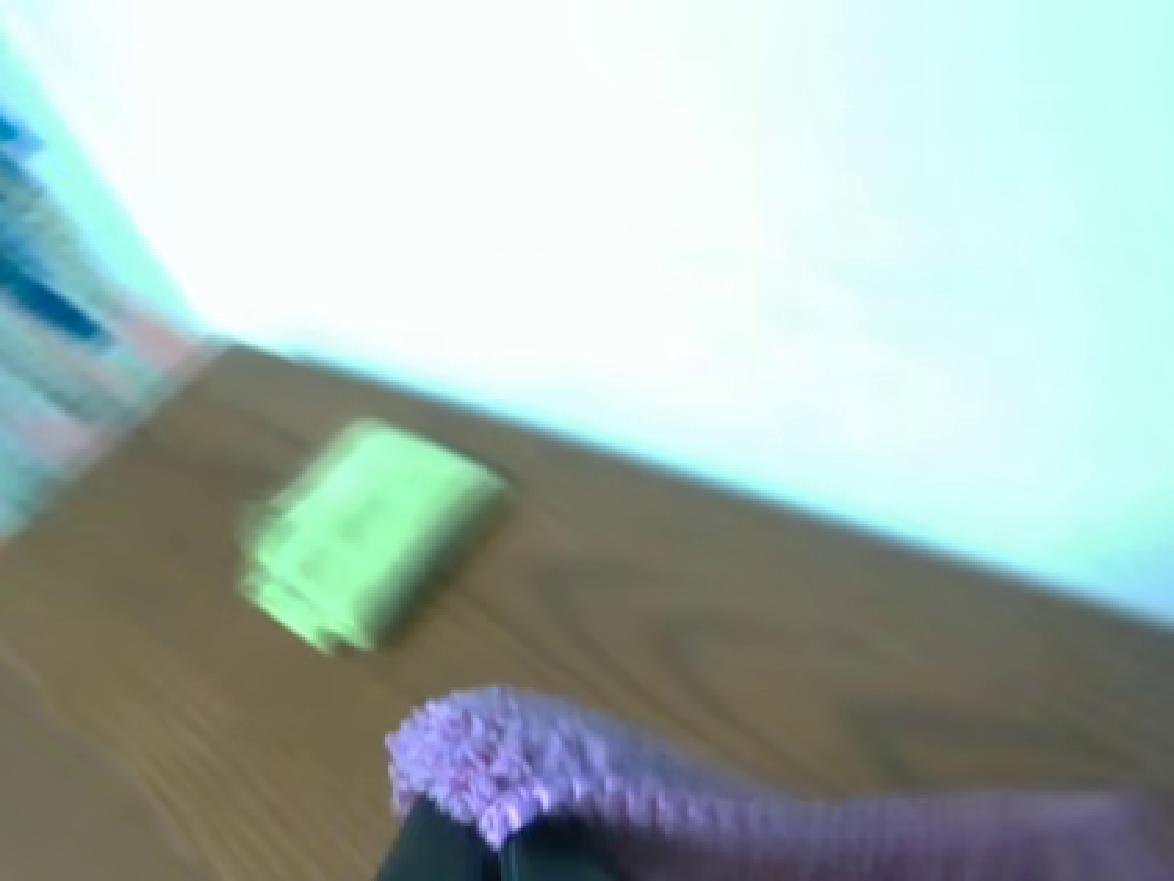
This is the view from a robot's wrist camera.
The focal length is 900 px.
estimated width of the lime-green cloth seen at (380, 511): 15 centimeters.
